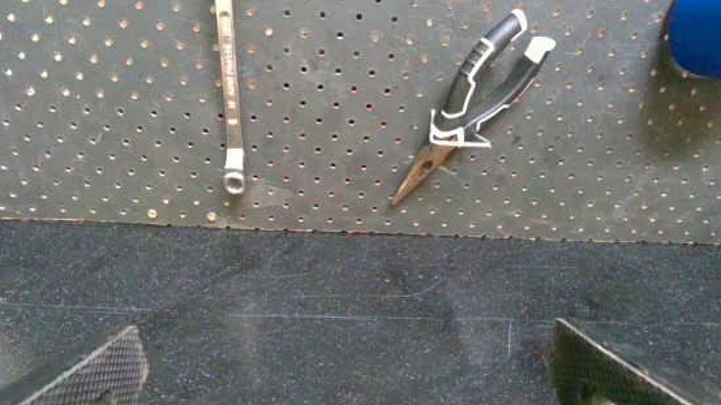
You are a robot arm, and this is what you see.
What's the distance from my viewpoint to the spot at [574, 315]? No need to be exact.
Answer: Maybe 0.34m.
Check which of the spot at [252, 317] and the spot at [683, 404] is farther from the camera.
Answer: The spot at [252, 317] is more distant.
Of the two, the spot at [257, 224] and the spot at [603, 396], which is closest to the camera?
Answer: Pretty sure it's the spot at [603, 396].
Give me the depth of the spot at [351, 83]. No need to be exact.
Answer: Around 0.33m.
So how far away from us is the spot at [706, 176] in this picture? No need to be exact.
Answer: I'd estimate 0.39m.
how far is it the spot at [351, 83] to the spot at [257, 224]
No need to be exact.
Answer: I'd say 0.15m.
